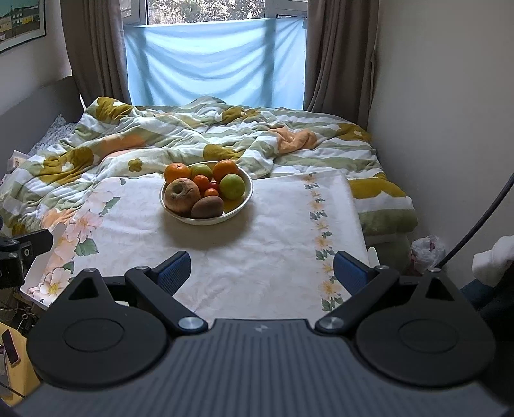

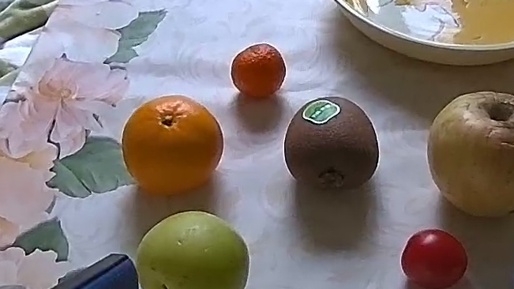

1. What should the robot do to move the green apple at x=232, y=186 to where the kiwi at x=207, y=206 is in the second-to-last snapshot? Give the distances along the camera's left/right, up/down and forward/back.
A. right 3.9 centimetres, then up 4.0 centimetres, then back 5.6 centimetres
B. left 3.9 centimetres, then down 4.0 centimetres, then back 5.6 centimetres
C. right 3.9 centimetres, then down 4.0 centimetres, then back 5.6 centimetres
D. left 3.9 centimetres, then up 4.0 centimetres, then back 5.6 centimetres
B.
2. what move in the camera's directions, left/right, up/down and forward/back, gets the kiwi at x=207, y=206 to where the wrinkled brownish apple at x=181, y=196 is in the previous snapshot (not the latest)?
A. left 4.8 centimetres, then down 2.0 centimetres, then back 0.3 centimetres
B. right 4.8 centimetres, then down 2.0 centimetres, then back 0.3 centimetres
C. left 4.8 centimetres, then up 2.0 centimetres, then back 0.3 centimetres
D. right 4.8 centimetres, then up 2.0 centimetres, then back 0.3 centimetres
C.
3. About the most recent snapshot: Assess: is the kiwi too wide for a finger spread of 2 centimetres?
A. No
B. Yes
B.
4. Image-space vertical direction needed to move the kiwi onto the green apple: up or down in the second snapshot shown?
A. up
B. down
B.
